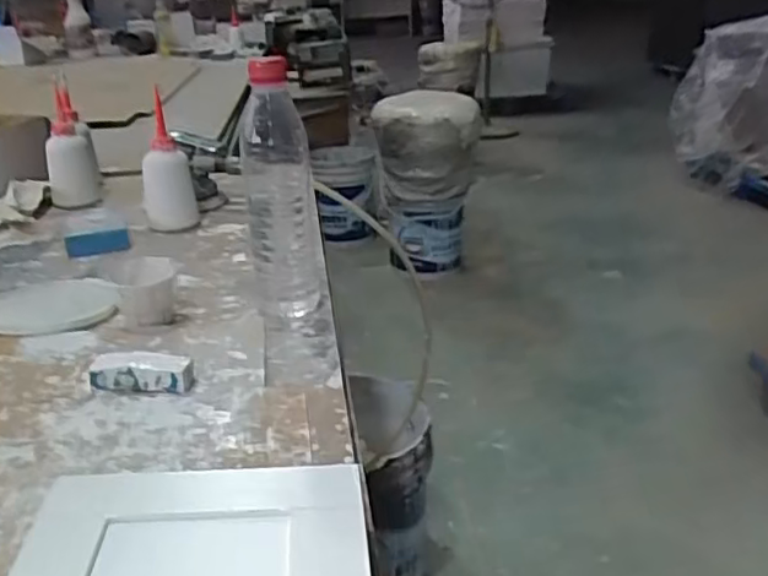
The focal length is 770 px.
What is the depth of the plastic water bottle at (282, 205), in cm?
65.7
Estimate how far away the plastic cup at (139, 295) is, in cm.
67.0
